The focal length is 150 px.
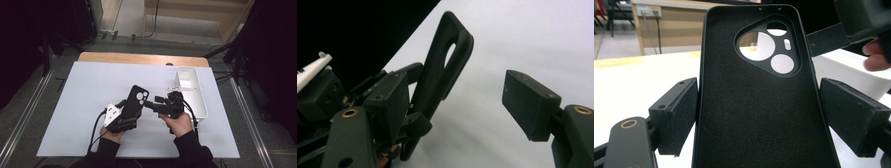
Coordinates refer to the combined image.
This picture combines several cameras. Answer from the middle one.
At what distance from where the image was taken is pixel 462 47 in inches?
4.36

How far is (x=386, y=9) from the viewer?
1016 mm

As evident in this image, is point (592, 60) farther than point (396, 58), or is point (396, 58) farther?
point (396, 58)

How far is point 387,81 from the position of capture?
0.292 feet

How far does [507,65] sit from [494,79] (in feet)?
0.112

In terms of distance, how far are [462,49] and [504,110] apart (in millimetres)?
150

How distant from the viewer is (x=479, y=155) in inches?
8.20

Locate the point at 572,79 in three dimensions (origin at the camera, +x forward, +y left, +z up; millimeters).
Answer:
(200, -169, 6)

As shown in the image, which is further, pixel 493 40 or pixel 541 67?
pixel 493 40

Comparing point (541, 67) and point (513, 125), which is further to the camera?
point (541, 67)

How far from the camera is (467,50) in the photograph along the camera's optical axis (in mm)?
111

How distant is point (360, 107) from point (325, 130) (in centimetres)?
11.4

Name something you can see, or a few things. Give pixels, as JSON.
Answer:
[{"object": "case", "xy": [442, 76]}]

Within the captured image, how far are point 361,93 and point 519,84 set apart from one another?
0.181 m

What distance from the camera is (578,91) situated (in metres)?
0.190

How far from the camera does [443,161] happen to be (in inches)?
9.00

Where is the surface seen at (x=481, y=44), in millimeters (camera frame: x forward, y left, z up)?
(326, -78, 84)

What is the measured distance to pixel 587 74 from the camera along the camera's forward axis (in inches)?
7.67
